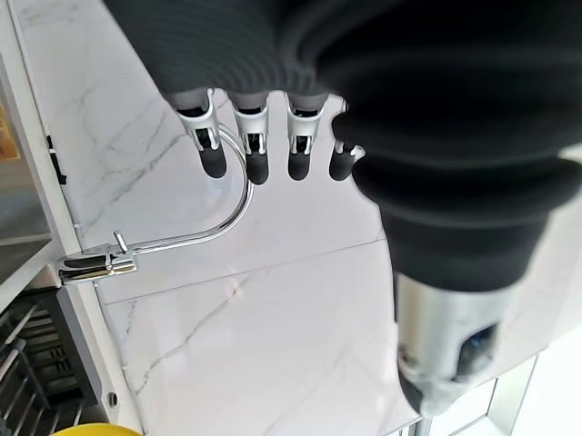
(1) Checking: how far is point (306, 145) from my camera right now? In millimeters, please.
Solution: Around 158 mm
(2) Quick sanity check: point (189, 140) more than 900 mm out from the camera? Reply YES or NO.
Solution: NO
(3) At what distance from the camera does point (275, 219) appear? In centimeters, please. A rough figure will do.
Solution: Around 65 cm
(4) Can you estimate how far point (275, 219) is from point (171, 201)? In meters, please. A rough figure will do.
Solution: Around 0.22 m
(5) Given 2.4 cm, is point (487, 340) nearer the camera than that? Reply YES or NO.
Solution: NO
